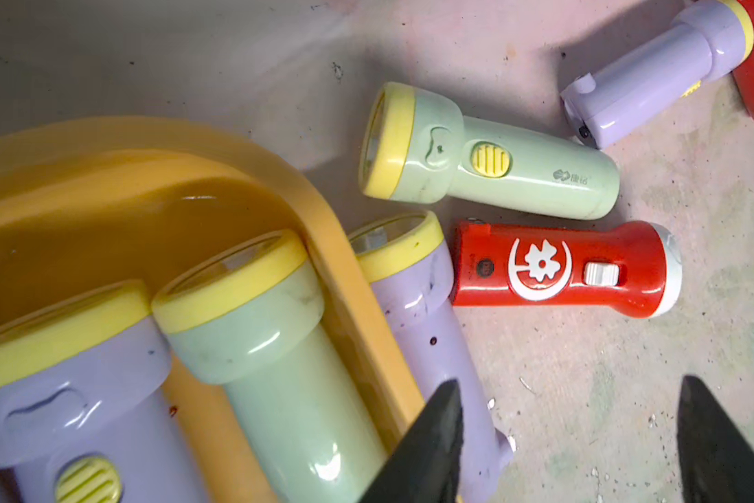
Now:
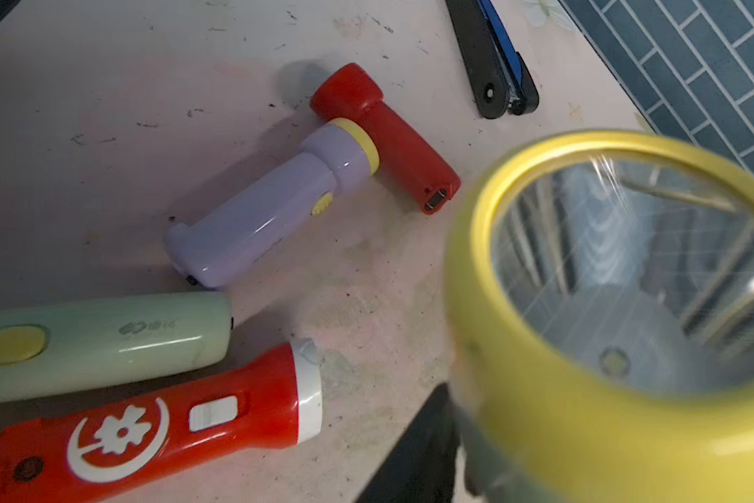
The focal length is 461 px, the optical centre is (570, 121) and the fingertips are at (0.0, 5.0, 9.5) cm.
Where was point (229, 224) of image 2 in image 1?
[626, 89]
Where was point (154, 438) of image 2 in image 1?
[561, 278]
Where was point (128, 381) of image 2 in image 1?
[540, 213]
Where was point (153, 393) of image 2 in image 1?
[557, 233]
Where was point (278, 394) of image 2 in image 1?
[646, 276]
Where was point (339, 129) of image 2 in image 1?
[729, 12]
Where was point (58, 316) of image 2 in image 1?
[514, 143]
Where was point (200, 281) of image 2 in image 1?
[594, 137]
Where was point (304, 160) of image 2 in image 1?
[696, 39]
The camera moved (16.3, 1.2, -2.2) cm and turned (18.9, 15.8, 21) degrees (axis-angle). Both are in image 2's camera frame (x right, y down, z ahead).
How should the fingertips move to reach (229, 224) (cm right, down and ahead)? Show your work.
In image 1: (626, 89)
Lens distortion: small
Without the rotation = (626, 89) rotated by (-18.9, -15.8, -21) degrees = (513, 247)
Disparity in x = 513 - 229 = 284 px
Pixels from centre = 513 - 570 = -57 px
Depth = (focal length * move right - pixels from centre * move ahead) / disparity = (461 * 16.3 - (-57) * (-2.2)) / 284 = (7514.3 - 125.4) / 284 = 7388.9 / 284 = 26.0 cm
Right of the camera ~ -19.2 cm
Down from the camera ~ 5.3 cm
From the fingertips = (right, down, depth) - fingertips = (-19.2, 5.3, 26.0) - (0.0, 5.0, 9.5) = (-19.2, 0.3, 16.5) cm
Is that point where the fingertips would close? no
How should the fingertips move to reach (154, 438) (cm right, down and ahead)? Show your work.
In image 1: (561, 278)
Lens distortion: small
Without the rotation = (561, 278) rotated by (-18.9, -15.8, -21) degrees = (521, 499)
Disparity in x = 521 - 154 = 367 px
Pixels from centre = 521 - 570 = -49 px
Depth = (focal length * move right - pixels from centre * move ahead) / disparity = (461 * 16.3 - (-49) * (-2.2)) / 367 = (7514.3 - 107.8) / 367 = 7406.5 / 367 = 20.2 cm
Right of the camera ~ -18.3 cm
Down from the camera ~ 13.0 cm
From the fingertips = (right, down, depth) - fingertips = (-18.3, 13.0, 20.2) - (0.0, 5.0, 9.5) = (-18.3, 8.0, 10.7) cm
Is that point where the fingertips would close? no
